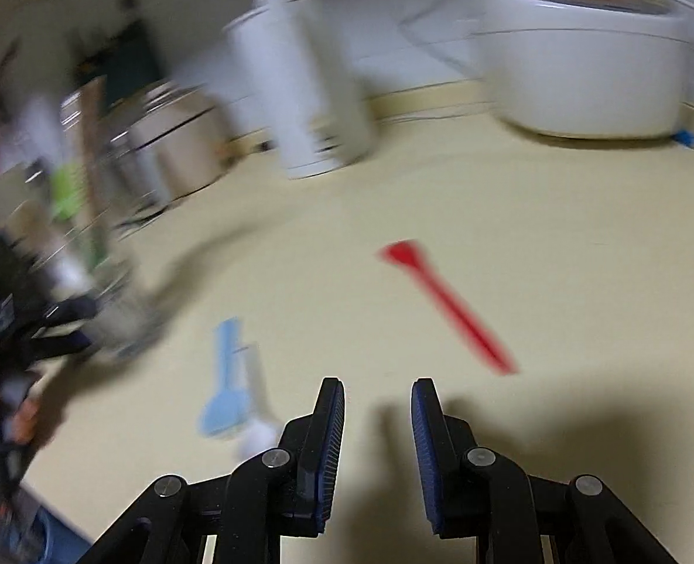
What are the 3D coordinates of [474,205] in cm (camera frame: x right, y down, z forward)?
(10.2, -6.3, 27.6)

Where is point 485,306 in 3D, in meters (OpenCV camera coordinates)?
(0.075, 0.013, 0.187)

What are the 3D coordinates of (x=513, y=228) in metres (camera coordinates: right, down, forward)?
(0.117, -0.039, 0.233)

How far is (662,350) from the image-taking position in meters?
0.120

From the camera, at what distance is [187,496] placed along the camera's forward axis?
0.066 metres

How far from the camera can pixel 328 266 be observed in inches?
10.63

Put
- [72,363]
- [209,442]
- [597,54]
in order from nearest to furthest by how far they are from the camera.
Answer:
1. [209,442]
2. [597,54]
3. [72,363]

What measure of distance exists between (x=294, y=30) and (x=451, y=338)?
0.337m

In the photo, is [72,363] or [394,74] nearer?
[72,363]

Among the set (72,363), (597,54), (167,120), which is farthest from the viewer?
(167,120)

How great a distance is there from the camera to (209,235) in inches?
16.43

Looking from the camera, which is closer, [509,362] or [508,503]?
[508,503]

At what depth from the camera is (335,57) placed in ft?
1.277

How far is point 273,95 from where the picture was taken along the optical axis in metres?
0.406

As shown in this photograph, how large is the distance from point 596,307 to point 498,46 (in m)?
0.292

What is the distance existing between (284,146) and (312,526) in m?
0.464

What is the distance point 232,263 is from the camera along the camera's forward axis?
1.093ft

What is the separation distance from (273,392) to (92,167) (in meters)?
0.232

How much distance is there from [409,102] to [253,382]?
22.83 inches

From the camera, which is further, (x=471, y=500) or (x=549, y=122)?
(x=549, y=122)

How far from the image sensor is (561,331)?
0.507 feet

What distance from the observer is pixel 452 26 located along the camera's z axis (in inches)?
19.55

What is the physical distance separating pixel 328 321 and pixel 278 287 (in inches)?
2.71
